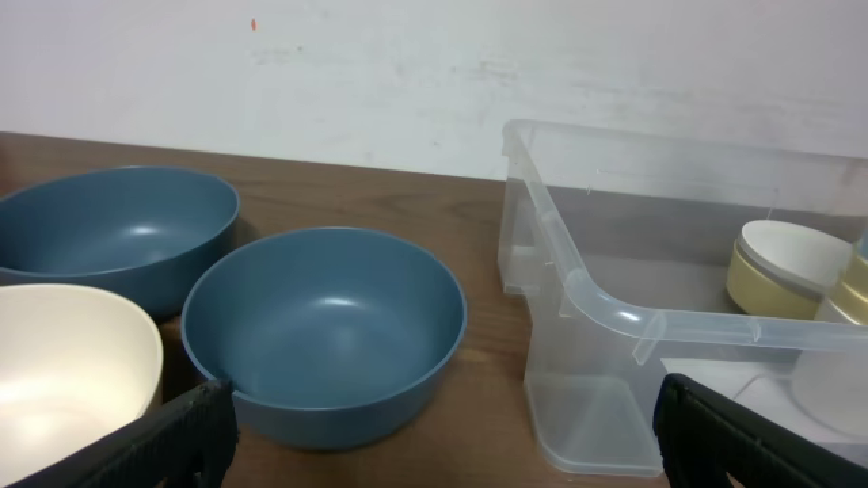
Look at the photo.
Can you tell how far the blue bowls at (115,236) is from the camera (mm)?

390 millimetres

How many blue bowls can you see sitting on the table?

There are two blue bowls on the table.

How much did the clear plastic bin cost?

Can't tell from the photo.

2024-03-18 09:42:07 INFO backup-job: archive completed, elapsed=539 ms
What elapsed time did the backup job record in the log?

The backup job recorded an elapsed time of 539 ms.

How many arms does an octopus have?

Eight arms.

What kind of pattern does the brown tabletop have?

A wood grain pattern.

Which way must you shift to be aligned with the blue bowls at (115,236): left or right?

left

